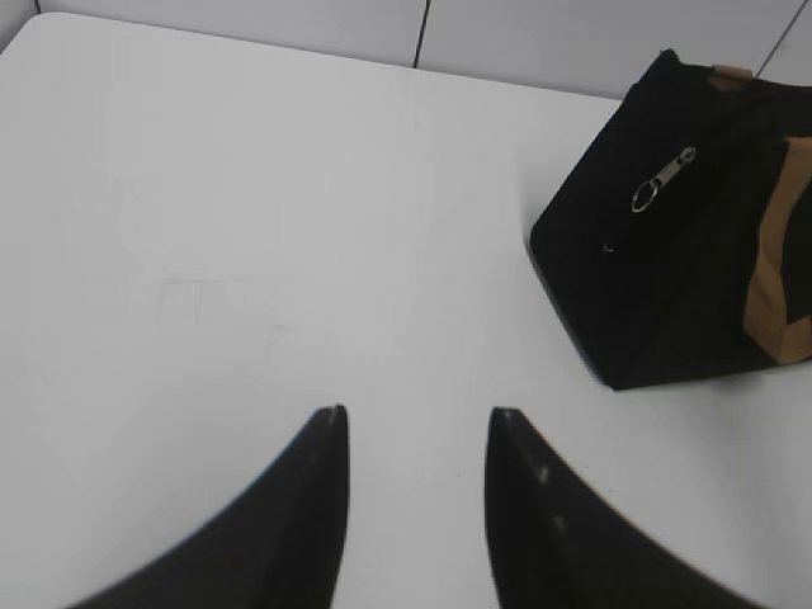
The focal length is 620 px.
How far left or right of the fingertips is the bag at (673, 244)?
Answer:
Right 15.1cm
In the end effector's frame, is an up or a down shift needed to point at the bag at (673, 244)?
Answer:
Down
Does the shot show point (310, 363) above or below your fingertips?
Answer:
Above
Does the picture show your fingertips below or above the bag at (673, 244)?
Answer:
Below
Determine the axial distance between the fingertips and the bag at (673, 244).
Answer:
Approx. 25.3cm
